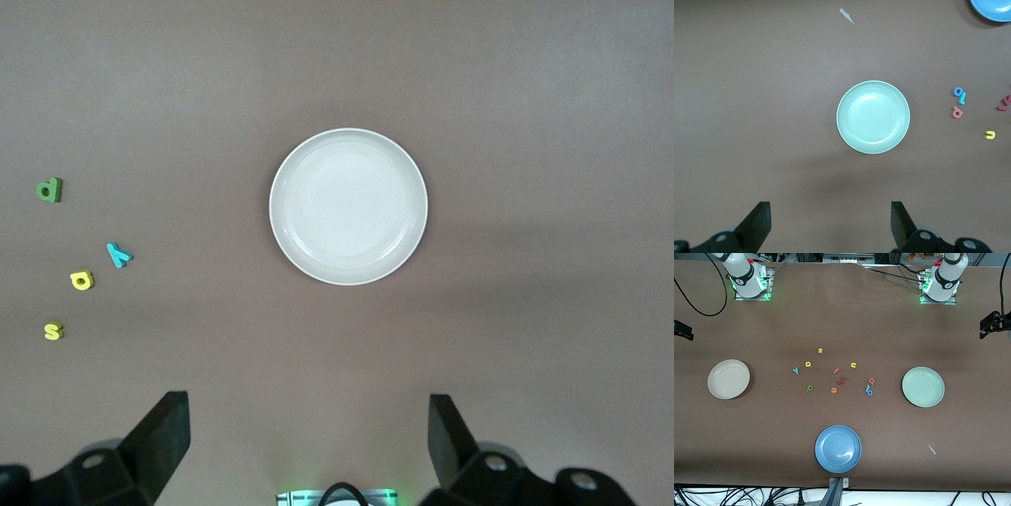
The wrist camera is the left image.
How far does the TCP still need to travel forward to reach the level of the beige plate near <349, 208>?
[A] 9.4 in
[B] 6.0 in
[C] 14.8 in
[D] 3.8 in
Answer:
C
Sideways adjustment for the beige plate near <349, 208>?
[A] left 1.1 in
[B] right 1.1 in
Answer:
B
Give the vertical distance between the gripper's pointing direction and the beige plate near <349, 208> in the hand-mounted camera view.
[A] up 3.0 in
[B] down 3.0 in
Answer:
A
